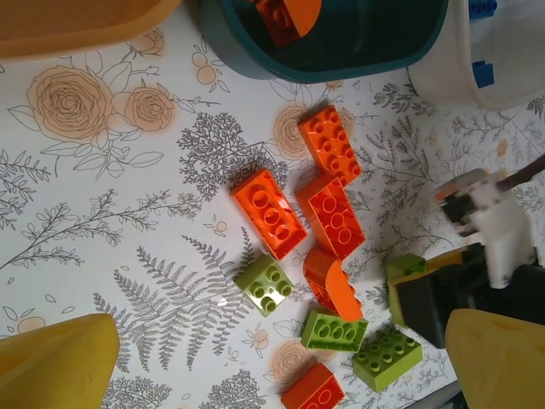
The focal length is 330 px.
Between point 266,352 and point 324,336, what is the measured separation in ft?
0.170

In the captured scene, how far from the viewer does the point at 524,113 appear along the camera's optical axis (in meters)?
0.405

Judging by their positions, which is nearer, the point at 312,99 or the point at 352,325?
the point at 312,99

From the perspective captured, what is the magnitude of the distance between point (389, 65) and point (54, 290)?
241 millimetres

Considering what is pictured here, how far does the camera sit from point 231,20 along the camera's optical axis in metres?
0.152

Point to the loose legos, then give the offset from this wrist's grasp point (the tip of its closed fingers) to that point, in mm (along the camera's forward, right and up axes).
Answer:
[328,217], offset (164, 39, 25)

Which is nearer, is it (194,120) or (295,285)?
(194,120)

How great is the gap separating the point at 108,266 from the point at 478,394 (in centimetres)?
19.8

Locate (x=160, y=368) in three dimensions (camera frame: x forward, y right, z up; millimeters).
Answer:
(232, -81, -115)

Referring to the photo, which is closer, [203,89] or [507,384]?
[507,384]

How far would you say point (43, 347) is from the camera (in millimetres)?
71

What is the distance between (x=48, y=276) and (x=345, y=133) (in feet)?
0.725

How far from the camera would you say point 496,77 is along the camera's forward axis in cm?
32.5

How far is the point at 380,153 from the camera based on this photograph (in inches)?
11.78

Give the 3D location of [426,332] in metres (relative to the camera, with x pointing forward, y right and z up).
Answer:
(0.257, 0.118, -0.100)

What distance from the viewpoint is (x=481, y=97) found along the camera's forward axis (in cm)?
25.1

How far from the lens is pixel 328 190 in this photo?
263mm

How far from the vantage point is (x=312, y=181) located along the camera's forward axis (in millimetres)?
264
